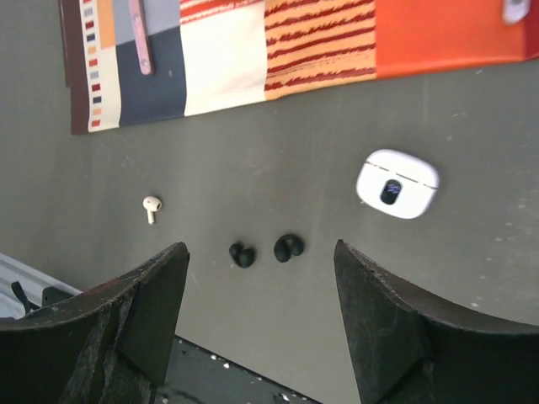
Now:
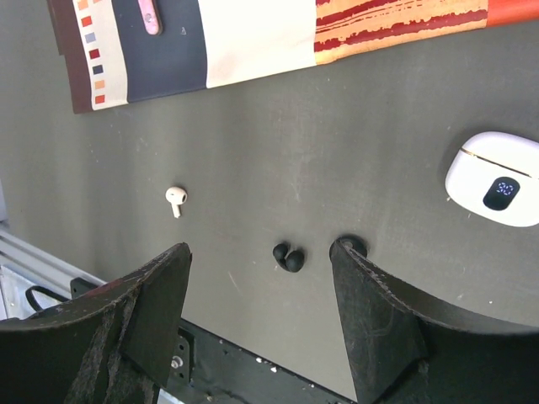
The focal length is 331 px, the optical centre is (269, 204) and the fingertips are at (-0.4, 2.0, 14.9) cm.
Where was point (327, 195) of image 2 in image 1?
[273, 201]
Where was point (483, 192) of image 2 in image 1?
[379, 191]
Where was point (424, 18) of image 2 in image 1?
[337, 71]
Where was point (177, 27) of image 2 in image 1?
[165, 70]
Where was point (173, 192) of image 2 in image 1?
[149, 200]
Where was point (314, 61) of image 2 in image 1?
[264, 97]
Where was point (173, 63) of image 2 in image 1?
[160, 96]
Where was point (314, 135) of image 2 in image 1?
[264, 153]
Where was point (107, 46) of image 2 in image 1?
[107, 82]
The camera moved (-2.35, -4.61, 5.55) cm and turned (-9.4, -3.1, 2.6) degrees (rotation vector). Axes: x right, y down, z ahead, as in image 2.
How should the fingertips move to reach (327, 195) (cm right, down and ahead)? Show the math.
Match in image 1: (273, 201)
Lens distortion: small
Without the rotation = (273, 201) rotated by (9.4, 3.1, -2.6) degrees = (290, 145)
Parallax in y = 145 - 195 = -50 px
Pixels from centre = 145 - 204 = -59 px
Depth = (focal length * move down - pixels from centre * move ahead) / parallax = (331 * (-4.61) - (-59) * 5.55) / (-50) = (-1525.91 - (-327.45)) / (-50) = -1198.46 / (-50) = 24.0 cm
Right of the camera = (x - centre x) * depth / focal length = (327 - 269) * 24.0 / 331 = 4.2 cm
Down from the camera = (y - centre y) * depth / focal length = (195 - 204) * 24.0 / 331 = -0.7 cm
Offset = (right, down, depth) - fingertips = (4.2, -0.7, 24.0) - (-0.4, 2.0, 14.9) = (4.6, -2.7, 9.1) cm
Would closing now pinch that exact spot? no
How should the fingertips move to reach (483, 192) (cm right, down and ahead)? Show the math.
Match in image 1: (379, 191)
Lens distortion: small
Without the rotation = (379, 191) rotated by (9.4, 3.1, -2.6) degrees = (400, 129)
Parallax in x = 400 - 483 = -83 px
Pixels from centre = 400 - 269 = 131 px
Depth = (focal length * move right - pixels from centre * move ahead) / parallax = (331 * (-2.35) - 131 * 5.55) / (-83) = (-777.85 - 727.05) / (-83) = -1504.9 / (-83) = 18.1 cm
Right of the camera ~ 11.9 cm
Down from the camera ~ -0.7 cm
Offset = (right, down, depth) - fingertips = (11.9, -0.7, 18.1) - (-0.4, 2.0, 14.9) = (12.3, -2.7, 3.2) cm
Would closing now pinch that exact spot? no
